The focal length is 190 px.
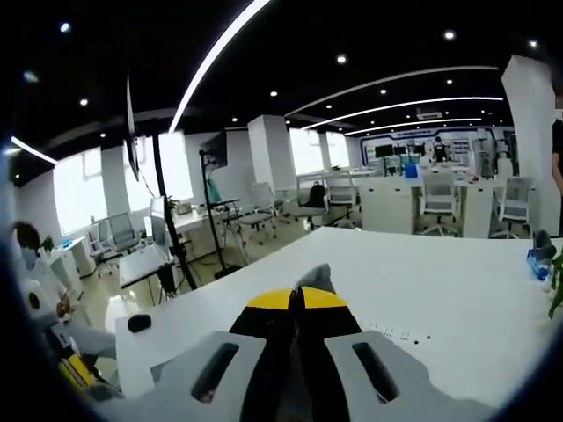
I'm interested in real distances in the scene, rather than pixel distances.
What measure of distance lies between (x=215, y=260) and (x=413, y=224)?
2949 millimetres

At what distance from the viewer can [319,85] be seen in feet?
10.921

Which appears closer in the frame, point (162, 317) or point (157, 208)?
point (162, 317)

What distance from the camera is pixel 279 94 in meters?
3.581

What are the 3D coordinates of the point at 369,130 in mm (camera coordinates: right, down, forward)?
(2606, -2498, 5461)

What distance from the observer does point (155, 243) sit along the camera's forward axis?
0.737m

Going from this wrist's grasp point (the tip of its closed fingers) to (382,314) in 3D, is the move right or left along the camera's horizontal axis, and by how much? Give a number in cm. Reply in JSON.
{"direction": "right", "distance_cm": 21.7}

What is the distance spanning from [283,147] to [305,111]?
1391 mm

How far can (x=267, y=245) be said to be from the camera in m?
2.875

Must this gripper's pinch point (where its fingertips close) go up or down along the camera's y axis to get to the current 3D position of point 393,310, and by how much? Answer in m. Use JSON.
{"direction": "down", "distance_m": 0.213}

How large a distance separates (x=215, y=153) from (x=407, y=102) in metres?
4.809

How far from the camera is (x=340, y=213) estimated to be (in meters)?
3.181

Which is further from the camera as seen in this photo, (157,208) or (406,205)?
(406,205)

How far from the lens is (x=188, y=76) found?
6.925ft

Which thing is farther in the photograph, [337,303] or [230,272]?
[230,272]

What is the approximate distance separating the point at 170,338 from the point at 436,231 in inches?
116.48

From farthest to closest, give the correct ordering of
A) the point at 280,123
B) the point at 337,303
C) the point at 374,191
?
the point at 280,123 > the point at 374,191 > the point at 337,303

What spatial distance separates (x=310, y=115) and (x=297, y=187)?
3.293m

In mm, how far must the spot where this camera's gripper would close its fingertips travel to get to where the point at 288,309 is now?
44

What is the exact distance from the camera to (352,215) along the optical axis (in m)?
3.201

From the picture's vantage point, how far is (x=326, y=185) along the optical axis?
2.930m

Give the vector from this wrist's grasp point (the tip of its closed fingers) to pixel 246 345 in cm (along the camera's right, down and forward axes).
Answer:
(-2.7, -0.5, -7.6)

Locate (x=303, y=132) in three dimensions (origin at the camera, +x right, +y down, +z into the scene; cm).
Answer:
(40.1, -235.6, 566.6)

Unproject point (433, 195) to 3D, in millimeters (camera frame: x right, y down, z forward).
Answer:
(1804, -127, 1872)

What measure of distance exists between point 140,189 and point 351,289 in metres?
4.751

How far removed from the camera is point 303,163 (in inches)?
221.39

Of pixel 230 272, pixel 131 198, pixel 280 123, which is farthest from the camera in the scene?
pixel 280 123
